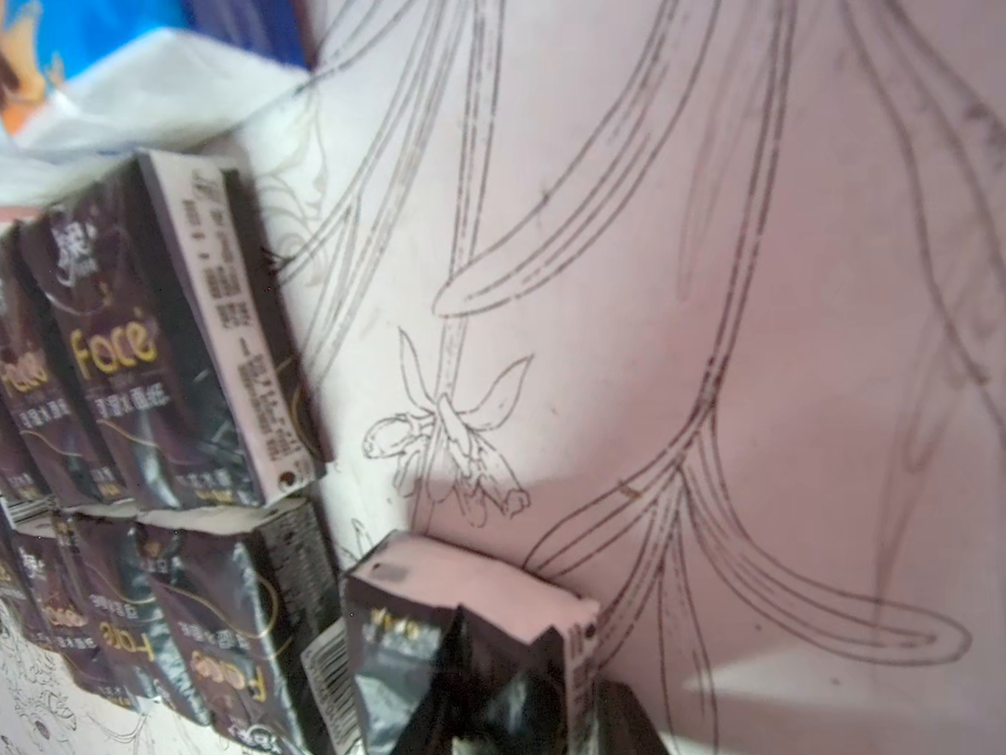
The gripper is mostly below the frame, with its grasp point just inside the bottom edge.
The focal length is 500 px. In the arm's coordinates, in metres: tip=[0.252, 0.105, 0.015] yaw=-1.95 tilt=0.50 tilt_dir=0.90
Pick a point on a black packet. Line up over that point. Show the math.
Black packet: at (398, 641)
Going straight down, the gripper lands at: (529, 715)
Gap right in the picture ≈ -0.022 m
Gap up in the picture ≈ 0.015 m
Picture right, in the arm's axes = (cos(yaw), sin(yaw)) = (cos(-1.95), sin(-1.95)) = (-0.370, -0.929)
Picture up, in the arm's axes = (-sin(yaw), cos(yaw)) = (0.929, -0.370)
Move = gap right × picture right + gap up × picture up = -0.022 × (-0.370, -0.929) + 0.015 × (0.929, -0.370) = (0.022, 0.015) m
New position = tip + move = (0.252, 0.105) + (0.022, 0.015) = (0.274, 0.120) m
Distance to move = √(0.022² + 0.015²) = 0.027 m
Already lined up (within 0.02 m)? 0.027 ≥ 0.02, so no
